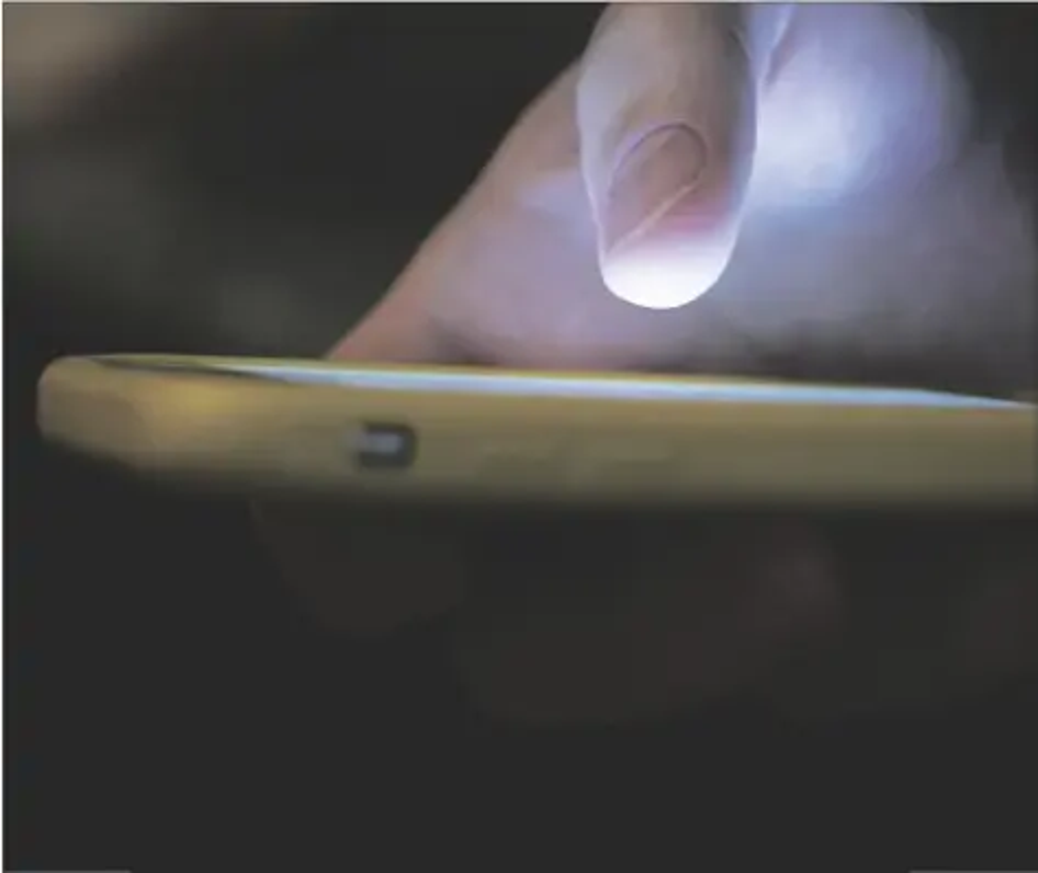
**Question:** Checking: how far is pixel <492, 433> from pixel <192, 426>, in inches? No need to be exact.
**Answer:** Approx. 1in.

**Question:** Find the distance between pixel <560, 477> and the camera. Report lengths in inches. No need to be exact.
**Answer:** Approx. 8in.

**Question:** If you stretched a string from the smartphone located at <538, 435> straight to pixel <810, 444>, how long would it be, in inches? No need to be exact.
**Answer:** Approx. 1in.

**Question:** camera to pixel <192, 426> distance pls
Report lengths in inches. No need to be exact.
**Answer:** Approx. 8in.

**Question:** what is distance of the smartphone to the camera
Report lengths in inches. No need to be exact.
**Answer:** Approx. 8in.

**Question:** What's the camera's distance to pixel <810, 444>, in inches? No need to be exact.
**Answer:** Approx. 8in.

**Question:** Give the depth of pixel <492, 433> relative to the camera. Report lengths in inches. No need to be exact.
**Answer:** Approx. 8in.

